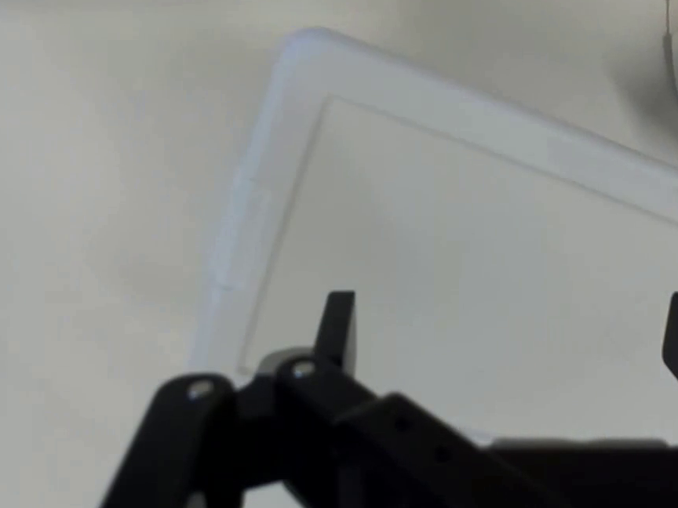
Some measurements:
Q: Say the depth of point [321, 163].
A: 0.258 m
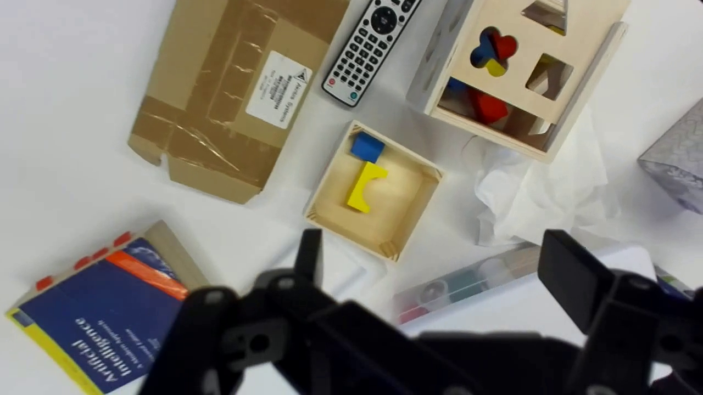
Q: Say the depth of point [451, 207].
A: 0.562 m
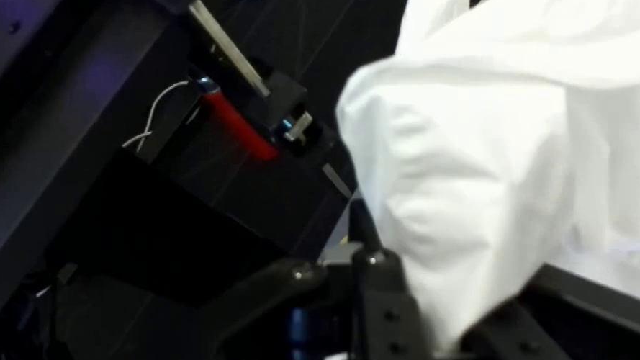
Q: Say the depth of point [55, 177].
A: 0.172 m
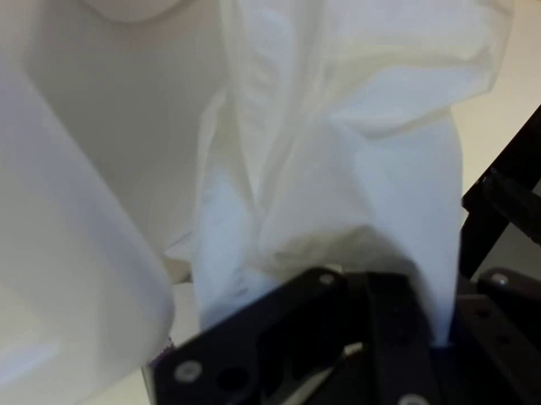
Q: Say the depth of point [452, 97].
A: 0.121 m
